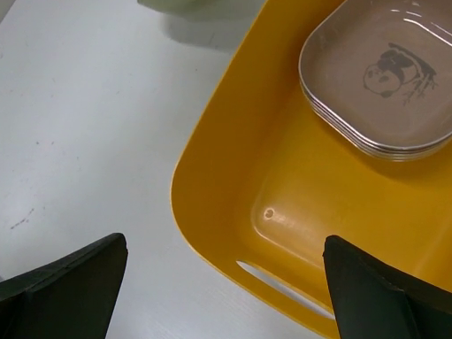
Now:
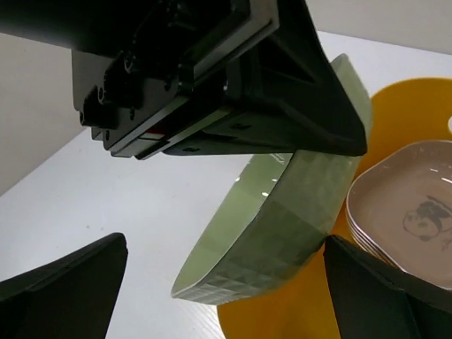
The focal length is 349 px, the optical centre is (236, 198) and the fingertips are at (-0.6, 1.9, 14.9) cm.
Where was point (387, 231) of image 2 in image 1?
[347, 94]
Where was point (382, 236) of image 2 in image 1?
[341, 101]
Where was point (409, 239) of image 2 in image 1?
[369, 98]
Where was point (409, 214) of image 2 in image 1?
[369, 69]
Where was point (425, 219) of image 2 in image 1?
[386, 72]
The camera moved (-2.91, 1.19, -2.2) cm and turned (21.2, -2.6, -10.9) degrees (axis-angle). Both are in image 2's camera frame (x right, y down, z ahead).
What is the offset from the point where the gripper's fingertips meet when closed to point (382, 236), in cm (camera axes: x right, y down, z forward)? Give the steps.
In image 1: (341, 101)
Lens distortion: small
With the camera's turn undone = (341, 101) rotated by (-21.2, 2.6, 10.9) degrees = (360, 254)
Disparity in x = 360 - 382 = -22 px
Pixels from centre = 360 - 236 = 124 px
Depth = (focal length × move right - pixels from centre × move ahead) / disparity = (349 × (-2.91) - 124 × (-2.2)) / (-22) = (-1015.59 - (-272.8)) / (-22) = -742.79 / (-22) = 33.8 cm
Right of the camera = (x - centre x) × depth / focal length = (382 - 236) × 33.8 / 349 = 14.1 cm
Down from the camera = (y - centre y) × depth / focal length = (236 - 198) × 33.8 / 349 = 3.7 cm
Offset = (right, down, depth) - fingertips = (14.1, 3.7, 33.8) - (-0.6, 1.9, 14.9) = (14.7, 1.8, 18.9) cm
If I closed now, would that point be between the fingertips? no
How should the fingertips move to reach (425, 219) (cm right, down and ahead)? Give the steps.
In image 1: (386, 72)
Lens distortion: small
With the camera's turn undone = (386, 72) rotated by (-21.2, 2.6, 10.9) degrees = (406, 235)
Disparity in x = 406 - 425 = -19 px
Pixels from centre = 406 - 236 = 170 px
Depth = (focal length × move right - pixels from centre × move ahead) / disparity = (349 × (-2.91) - 170 × (-2.2)) / (-19) = (-1015.59 - (-374)) / (-19) = -641.59 / (-19) = 33.8 cm
Right of the camera = (x - centre x) × depth / focal length = (425 - 236) × 33.8 / 349 = 18.3 cm
Down from the camera = (y - centre y) × depth / focal length = (219 - 198) × 33.8 / 349 = 2.0 cm
Offset = (right, down, depth) - fingertips = (18.3, 2.0, 33.8) - (-0.6, 1.9, 14.9) = (18.9, 0.1, 18.9) cm
If I closed now, would that point be between the fingertips? no
